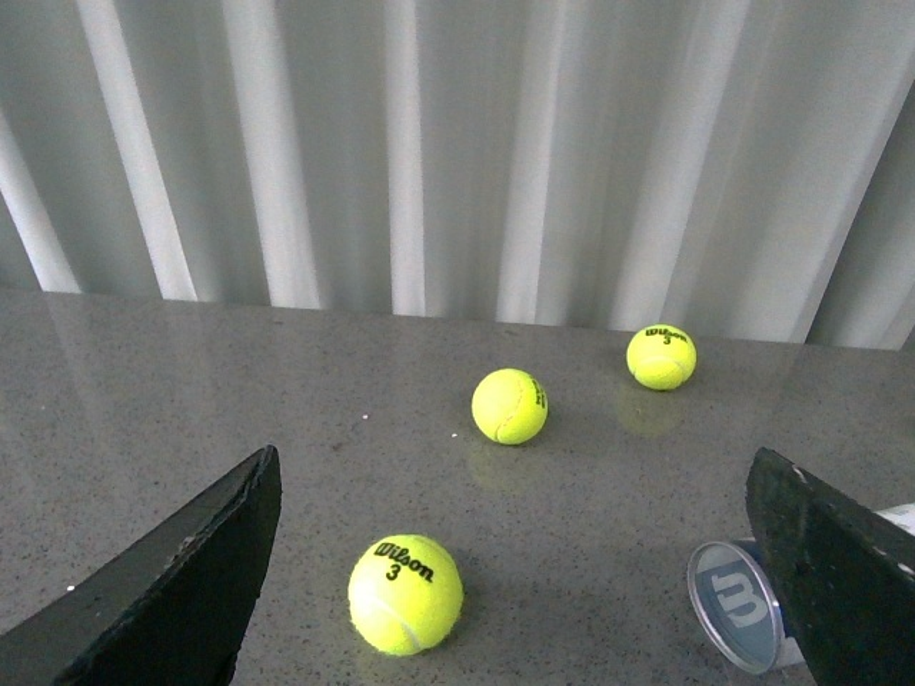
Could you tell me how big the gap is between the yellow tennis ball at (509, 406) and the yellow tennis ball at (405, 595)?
approximately 157 mm
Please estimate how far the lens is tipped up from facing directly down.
approximately 60 deg
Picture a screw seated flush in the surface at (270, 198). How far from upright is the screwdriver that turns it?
approximately 83 deg
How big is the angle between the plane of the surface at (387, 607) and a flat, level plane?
approximately 52 deg
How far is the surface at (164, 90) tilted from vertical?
approximately 4 deg
